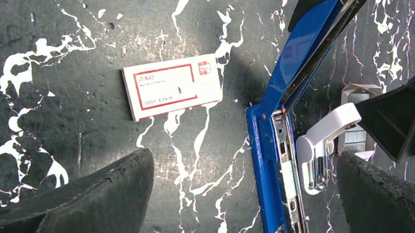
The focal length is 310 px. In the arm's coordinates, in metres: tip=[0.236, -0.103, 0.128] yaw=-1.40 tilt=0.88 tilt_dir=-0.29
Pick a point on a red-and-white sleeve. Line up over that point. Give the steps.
Red-and-white sleeve: at (173, 87)
Spot straight below the gripper: (176, 127)
Offset right in the image ≈ -0.006 m
Offset up in the image ≈ 0.032 m
Image right, in the arm's axes = (cos(yaw), sin(yaw)) = (cos(-1.40), sin(-1.40)) = (0.170, -0.985)
Image up, in the arm's axes = (-sin(yaw), cos(yaw)) = (0.985, 0.170)
Move = offset right × image right + offset up × image up = -0.006 × (0.170, -0.985) + 0.032 × (0.985, 0.170) = (0.030, 0.011) m
Target = tip + move = (0.236, -0.103) + (0.030, 0.011) = (0.266, -0.092) m
Distance to move = √(0.030² + 0.011²) = 0.032 m
Lined up before the move (within 0.02 m)? 0.032 ≥ 0.02, so no
